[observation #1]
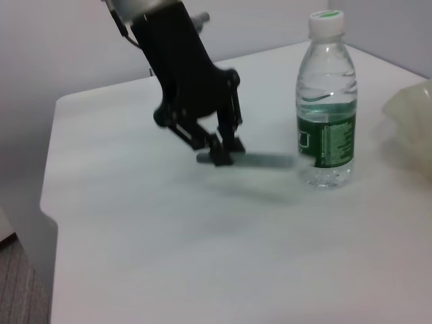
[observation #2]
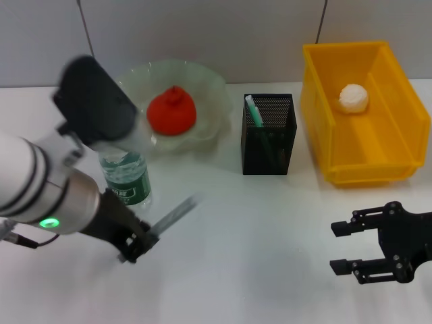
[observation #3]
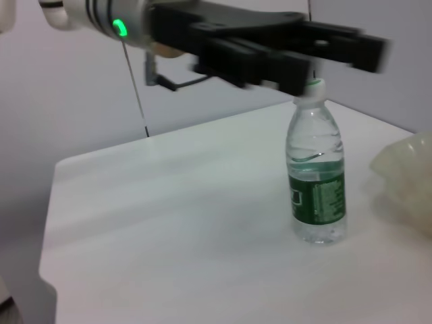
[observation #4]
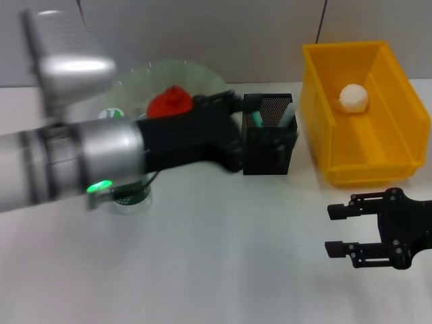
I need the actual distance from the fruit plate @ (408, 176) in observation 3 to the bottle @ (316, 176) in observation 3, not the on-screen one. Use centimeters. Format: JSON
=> {"estimate_cm": 16.7}
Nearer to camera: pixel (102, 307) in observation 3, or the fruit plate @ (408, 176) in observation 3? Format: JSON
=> {"estimate": "pixel (102, 307) in observation 3"}
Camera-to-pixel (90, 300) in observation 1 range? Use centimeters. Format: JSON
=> {"estimate_cm": 35.5}
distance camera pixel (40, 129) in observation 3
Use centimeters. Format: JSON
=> {"estimate_cm": 82.7}
